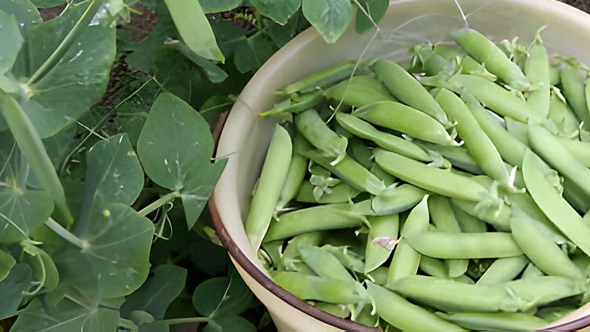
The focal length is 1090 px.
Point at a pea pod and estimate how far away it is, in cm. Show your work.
Location: (455, 294)
Opposite edges: (388, 285), (521, 305)
Apparent span = √((521 − 388)² + (305 − 285)²) = 134 px
Actual span ≈ 7.8 cm
Depth = focal length × actual span / apparent span = 1090 × 7.8 / 134 = 63.4 cm
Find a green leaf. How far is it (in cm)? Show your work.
Location: (69, 69)
Opposite edges: (41, 136), (103, 5)
Apparent span = √((103 − 41)² + (136 − 5)²) = 145 px
Actual span ≈ 6.6 cm
Depth = focal length × actual span / apparent span = 1090 × 6.6 / 145 = 49.6 cm
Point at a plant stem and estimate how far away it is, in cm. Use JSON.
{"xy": [66, 41], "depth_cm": 49.1}
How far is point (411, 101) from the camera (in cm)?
71.2
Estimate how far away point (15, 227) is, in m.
0.50
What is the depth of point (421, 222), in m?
0.67
